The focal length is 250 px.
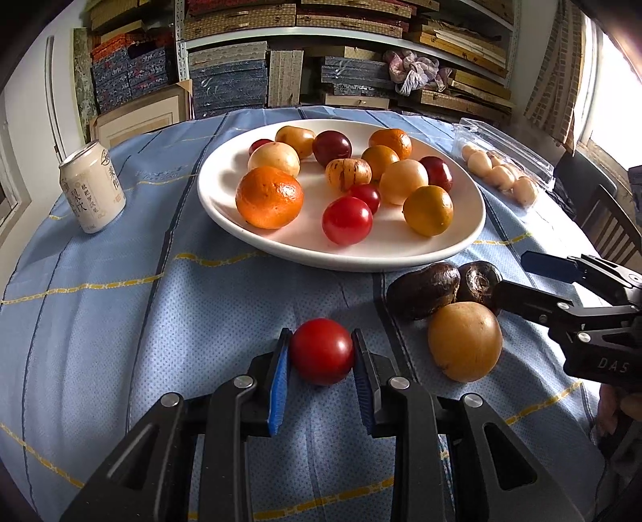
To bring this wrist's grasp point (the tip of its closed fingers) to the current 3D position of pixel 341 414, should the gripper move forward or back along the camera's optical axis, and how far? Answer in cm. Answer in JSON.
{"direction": "back", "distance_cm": 2.6}

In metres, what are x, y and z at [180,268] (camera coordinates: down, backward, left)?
(-0.004, -0.145, 0.094)

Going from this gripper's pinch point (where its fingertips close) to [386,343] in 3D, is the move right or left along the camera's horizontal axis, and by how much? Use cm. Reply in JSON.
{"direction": "right", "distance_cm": 3.5}

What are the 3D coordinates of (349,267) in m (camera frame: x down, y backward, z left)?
(-0.003, -0.128, -0.014)

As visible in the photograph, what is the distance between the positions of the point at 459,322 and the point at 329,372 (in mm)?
70

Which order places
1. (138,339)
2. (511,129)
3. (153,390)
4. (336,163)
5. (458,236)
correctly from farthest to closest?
(511,129), (336,163), (458,236), (138,339), (153,390)

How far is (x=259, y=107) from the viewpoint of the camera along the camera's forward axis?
40.54 inches

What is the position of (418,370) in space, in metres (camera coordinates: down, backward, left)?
(0.053, -0.120, -0.052)

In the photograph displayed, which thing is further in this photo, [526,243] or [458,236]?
[526,243]

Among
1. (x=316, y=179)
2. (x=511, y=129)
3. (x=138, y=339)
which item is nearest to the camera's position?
(x=138, y=339)

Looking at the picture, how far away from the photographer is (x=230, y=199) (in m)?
0.19

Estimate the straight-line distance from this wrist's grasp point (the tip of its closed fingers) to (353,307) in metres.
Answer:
0.03

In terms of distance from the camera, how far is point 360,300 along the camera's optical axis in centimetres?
14.5

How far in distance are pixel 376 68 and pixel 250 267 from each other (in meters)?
1.34

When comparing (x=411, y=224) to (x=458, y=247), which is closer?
(x=458, y=247)

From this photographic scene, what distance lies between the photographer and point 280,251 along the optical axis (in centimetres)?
12.5

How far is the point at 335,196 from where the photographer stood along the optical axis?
0.21 meters

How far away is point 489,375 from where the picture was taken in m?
0.12

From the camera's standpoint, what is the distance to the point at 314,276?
0.15m

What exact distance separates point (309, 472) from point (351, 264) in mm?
104

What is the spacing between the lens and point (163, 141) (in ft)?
1.15

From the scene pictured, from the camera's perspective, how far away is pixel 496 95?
918 millimetres

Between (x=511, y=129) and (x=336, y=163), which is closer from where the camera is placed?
(x=336, y=163)

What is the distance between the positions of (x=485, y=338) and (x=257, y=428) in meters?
0.11

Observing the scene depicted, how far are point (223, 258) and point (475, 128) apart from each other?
0.42 metres

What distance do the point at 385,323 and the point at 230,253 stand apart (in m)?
0.11

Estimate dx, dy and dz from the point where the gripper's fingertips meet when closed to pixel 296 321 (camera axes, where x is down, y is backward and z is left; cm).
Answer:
(-0.8, -0.5, 1.4)
